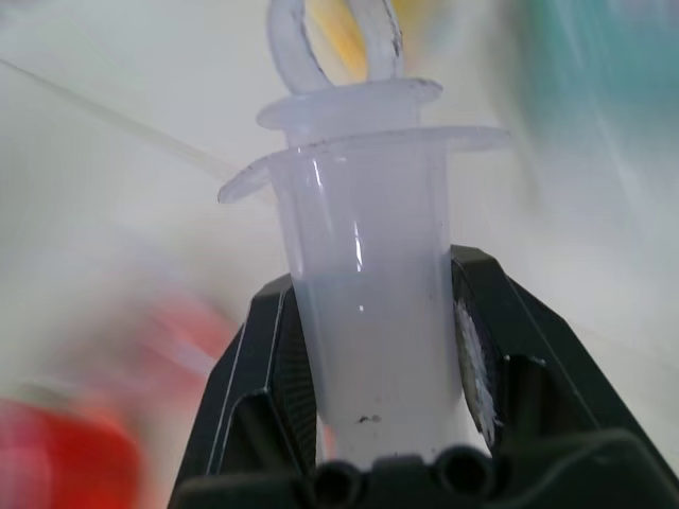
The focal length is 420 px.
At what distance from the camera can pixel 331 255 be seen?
0.077 metres

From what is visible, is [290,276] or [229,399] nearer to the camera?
[229,399]

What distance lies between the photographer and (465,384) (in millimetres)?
82

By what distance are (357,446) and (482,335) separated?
0.115ft

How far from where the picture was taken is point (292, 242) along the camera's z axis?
8.1 centimetres

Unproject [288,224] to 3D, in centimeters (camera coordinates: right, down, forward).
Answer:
(-0.9, -0.6, 8.0)

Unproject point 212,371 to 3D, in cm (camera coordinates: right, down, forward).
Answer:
(-1.9, 1.8, 6.6)

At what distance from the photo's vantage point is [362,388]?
0.265 feet

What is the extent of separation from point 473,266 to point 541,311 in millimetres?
15

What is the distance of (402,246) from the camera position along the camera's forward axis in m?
0.076

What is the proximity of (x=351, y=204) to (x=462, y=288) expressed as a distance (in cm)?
2.6

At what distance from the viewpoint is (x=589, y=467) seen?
0.188 ft

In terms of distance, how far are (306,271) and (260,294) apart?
0.010m

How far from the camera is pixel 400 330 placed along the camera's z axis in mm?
79

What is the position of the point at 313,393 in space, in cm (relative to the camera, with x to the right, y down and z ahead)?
(-0.4, 2.8, 8.3)

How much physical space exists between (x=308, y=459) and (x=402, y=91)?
67 millimetres

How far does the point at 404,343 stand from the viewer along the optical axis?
0.079 m

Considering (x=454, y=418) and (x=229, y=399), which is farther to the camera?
(x=454, y=418)

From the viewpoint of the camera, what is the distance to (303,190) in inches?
2.98
